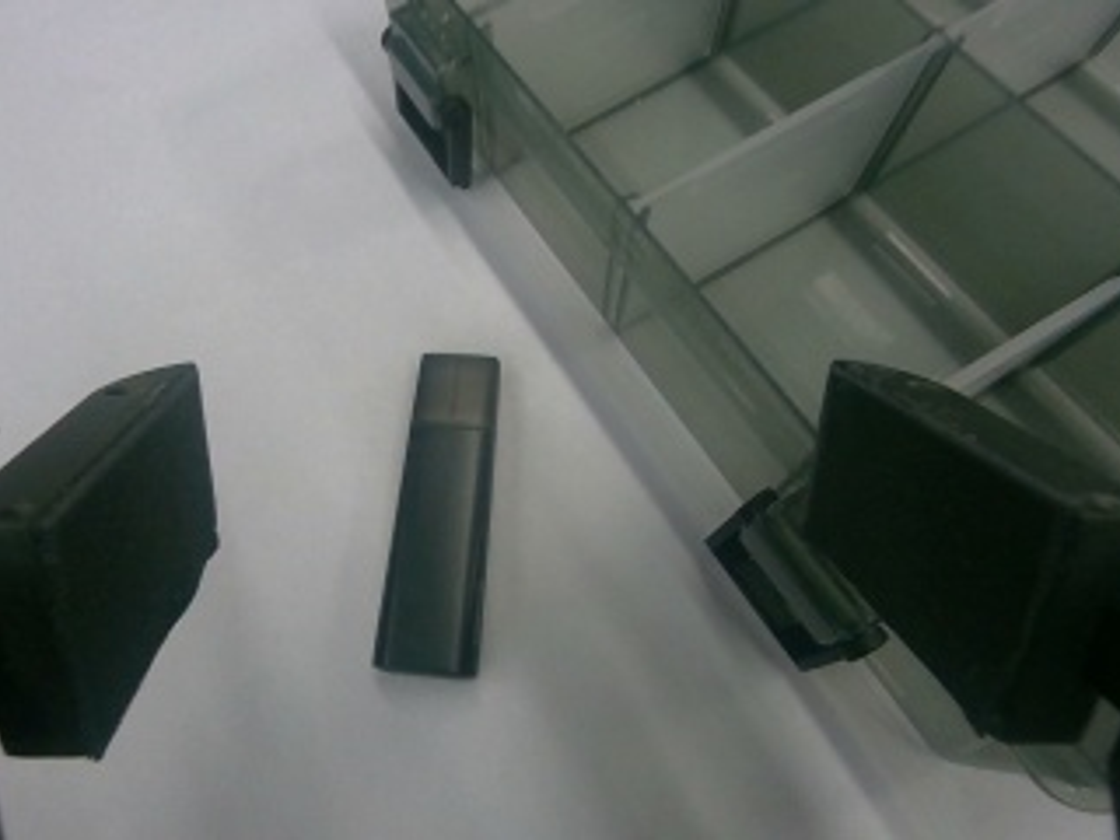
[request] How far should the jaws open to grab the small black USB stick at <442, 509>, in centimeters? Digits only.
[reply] 1.7
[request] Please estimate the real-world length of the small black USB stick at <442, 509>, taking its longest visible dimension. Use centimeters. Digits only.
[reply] 6.0
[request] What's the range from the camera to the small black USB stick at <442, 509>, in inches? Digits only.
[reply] 5.5
